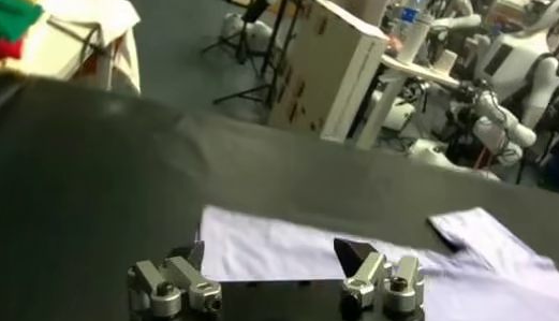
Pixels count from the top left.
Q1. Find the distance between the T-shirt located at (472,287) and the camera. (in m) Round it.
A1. 0.4 m

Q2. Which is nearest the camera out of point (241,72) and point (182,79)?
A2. point (182,79)

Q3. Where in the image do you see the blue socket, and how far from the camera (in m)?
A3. not in this picture

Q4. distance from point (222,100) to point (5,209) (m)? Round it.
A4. 2.2 m

